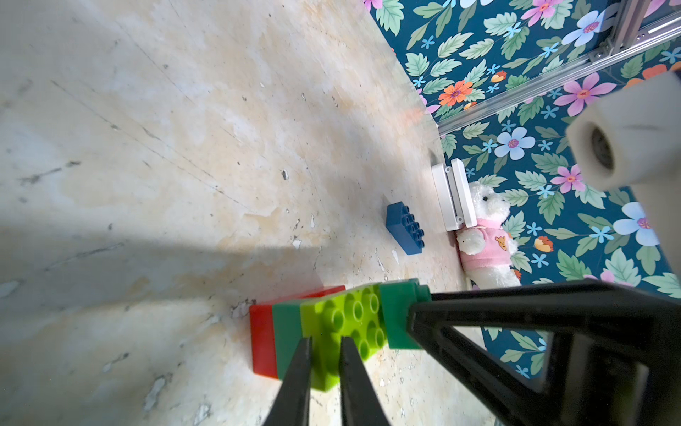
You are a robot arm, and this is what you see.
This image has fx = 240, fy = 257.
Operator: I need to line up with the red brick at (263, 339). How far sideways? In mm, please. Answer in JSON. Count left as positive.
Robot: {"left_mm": 29}
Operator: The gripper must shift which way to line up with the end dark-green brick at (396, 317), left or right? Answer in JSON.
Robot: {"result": "right"}
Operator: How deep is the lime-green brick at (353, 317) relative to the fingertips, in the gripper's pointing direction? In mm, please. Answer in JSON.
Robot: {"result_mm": 6}
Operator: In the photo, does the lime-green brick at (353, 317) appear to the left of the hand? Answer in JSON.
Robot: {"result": false}
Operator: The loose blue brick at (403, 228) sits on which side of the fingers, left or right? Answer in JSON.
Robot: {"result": "right"}
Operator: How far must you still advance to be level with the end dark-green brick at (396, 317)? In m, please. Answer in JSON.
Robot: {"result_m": 0.02}
